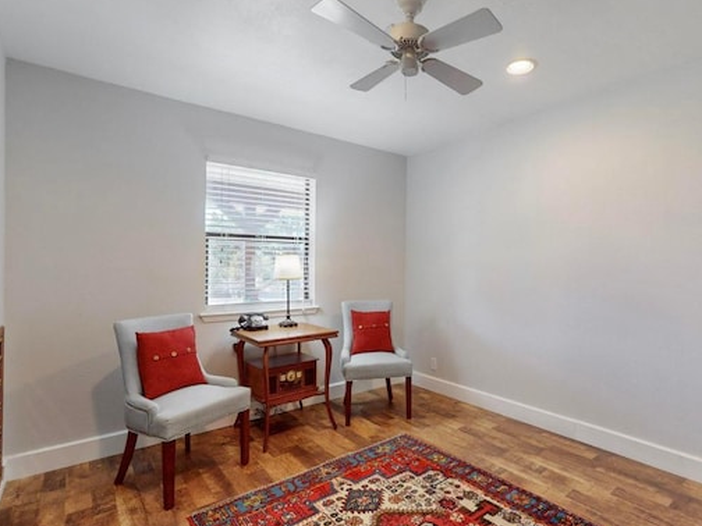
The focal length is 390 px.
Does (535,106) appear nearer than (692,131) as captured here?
No

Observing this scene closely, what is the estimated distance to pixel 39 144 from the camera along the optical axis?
8.57 ft

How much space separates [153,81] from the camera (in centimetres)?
279

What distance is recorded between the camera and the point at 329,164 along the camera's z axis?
390 cm

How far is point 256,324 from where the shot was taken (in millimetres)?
3191

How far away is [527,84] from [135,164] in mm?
2839

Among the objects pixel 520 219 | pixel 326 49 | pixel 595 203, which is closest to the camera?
pixel 326 49

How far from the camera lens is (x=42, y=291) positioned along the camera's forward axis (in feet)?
8.59

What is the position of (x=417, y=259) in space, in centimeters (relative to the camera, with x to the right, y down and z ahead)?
(74, -4, 434)

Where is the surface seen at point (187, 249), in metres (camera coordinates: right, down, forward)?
(-1.27, -0.10, 3.14)

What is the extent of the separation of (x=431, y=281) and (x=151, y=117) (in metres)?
2.91

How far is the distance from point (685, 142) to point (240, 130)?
10.5 feet

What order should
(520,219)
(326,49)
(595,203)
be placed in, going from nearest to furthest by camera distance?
(326,49)
(595,203)
(520,219)

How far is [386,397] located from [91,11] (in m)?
3.63

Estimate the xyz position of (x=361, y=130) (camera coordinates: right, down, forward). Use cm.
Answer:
(11, -124, 367)

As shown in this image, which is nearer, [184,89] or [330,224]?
[184,89]

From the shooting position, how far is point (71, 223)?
2.71 metres

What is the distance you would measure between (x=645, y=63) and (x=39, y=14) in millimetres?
3434

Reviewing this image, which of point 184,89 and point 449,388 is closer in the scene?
point 184,89

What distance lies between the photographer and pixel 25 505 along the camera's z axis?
223 centimetres

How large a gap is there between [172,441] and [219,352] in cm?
112

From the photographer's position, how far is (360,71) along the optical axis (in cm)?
259

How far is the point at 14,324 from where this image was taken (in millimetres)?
2544
